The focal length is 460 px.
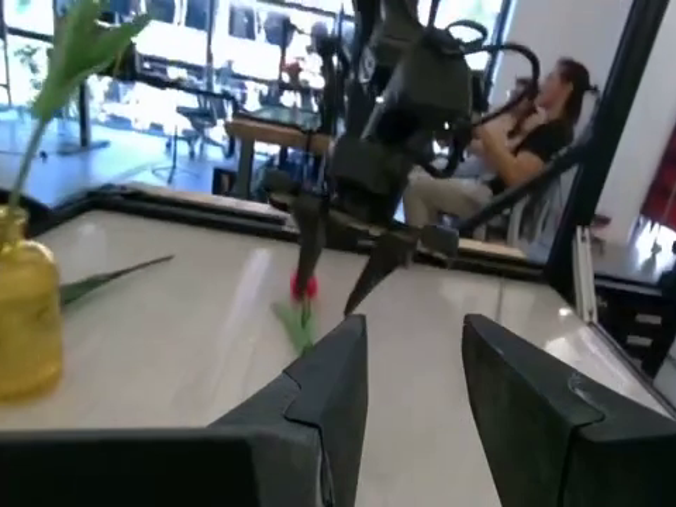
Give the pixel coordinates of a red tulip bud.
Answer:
[309,288]

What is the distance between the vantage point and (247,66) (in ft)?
12.334

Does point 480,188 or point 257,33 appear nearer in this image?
point 480,188

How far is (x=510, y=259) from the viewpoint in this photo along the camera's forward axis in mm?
773

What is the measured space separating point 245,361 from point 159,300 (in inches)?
5.38

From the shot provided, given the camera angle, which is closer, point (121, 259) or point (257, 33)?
point (121, 259)

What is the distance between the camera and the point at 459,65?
358 mm

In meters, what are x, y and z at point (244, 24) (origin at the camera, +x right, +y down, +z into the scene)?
(-0.735, -1.817, 3.686)

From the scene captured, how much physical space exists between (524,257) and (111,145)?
4.492 metres

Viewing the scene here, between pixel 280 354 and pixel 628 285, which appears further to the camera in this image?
pixel 628 285

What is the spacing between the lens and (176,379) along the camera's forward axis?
384mm

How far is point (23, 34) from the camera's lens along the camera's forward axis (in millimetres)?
3893

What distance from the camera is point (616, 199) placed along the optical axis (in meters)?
4.158

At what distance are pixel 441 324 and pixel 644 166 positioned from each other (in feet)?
14.995

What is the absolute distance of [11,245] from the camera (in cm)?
31.6

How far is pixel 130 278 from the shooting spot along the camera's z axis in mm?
531

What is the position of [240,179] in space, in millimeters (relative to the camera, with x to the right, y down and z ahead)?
(-418, -320, 2015)

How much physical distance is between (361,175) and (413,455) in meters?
0.221
